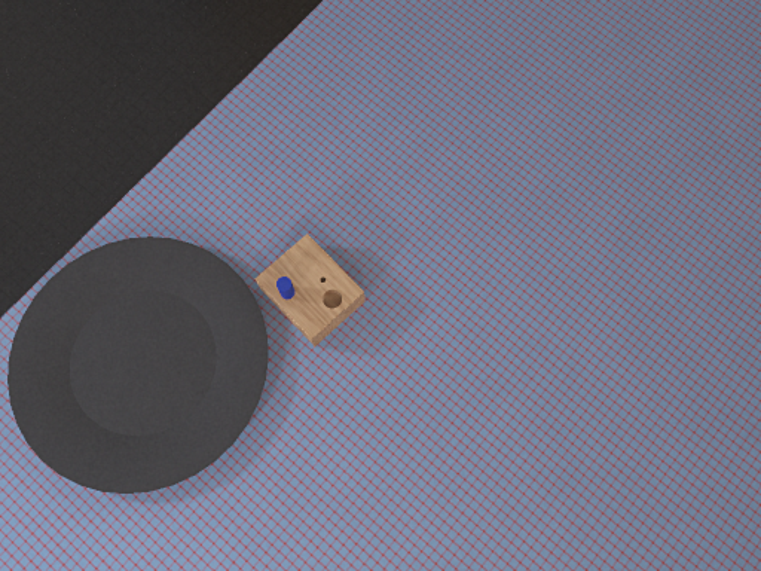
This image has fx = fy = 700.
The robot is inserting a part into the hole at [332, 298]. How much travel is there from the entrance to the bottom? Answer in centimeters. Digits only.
1.2
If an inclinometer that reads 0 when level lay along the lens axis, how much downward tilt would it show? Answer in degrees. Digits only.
74
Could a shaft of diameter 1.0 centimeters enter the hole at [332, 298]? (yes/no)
yes
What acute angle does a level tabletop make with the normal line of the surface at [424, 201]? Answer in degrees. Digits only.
90
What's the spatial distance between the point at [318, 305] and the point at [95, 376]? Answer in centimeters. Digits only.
22.4
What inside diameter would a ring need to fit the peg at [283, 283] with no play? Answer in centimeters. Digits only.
1.4
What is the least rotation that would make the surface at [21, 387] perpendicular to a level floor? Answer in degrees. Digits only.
77
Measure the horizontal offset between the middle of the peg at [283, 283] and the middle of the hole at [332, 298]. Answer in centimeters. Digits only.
4.2
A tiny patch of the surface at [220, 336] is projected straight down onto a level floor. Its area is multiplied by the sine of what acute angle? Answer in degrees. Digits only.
73
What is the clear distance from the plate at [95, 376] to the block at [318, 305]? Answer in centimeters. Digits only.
0.9
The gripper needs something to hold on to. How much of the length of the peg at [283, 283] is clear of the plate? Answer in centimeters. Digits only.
2.8
